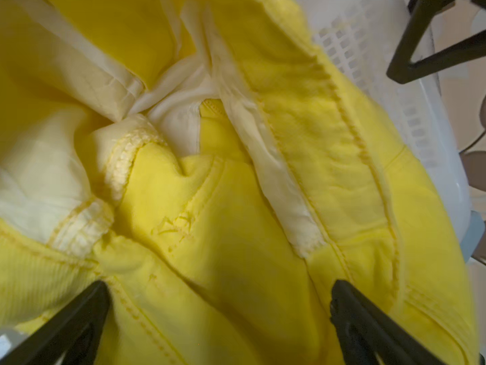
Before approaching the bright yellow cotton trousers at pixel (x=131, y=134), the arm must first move 4.4 centimetres left and 5.0 centimetres up.
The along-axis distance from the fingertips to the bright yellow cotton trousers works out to 4.9 centimetres.
